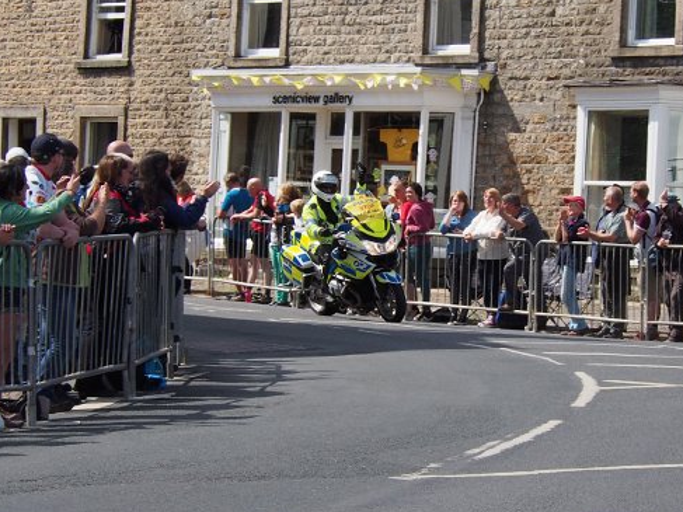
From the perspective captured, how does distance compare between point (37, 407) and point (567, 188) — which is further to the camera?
point (567, 188)

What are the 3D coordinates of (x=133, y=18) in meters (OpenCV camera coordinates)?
(-4.26, -4.87, 38.66)

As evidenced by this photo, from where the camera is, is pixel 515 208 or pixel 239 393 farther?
pixel 515 208

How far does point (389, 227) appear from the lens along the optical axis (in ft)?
81.3

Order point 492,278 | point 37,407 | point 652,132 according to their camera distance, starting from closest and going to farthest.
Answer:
point 37,407, point 492,278, point 652,132

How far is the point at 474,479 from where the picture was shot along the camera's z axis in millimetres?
10698

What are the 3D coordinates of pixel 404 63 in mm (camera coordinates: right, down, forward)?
(1146, -3489, 33980)

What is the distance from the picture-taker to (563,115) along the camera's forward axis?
105 ft

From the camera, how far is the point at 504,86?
32.9 m

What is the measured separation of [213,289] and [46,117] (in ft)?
36.0

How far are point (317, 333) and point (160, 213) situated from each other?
5.77 metres

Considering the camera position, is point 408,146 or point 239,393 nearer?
point 239,393

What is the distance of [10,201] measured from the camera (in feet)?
45.1

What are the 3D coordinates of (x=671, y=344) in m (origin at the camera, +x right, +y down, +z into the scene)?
(3.90, 1.05, 22.04)

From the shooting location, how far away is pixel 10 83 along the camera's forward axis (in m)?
40.6

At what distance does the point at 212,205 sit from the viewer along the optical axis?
117ft

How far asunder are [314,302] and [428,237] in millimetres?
1829

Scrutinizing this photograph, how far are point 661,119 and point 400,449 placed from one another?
63.8 feet

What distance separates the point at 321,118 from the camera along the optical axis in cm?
3569

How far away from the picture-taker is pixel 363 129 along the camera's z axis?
35.1 meters

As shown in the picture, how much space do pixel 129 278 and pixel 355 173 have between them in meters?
19.2

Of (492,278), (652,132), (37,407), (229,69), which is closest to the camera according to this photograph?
(37,407)

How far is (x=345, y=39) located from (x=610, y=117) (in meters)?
5.86
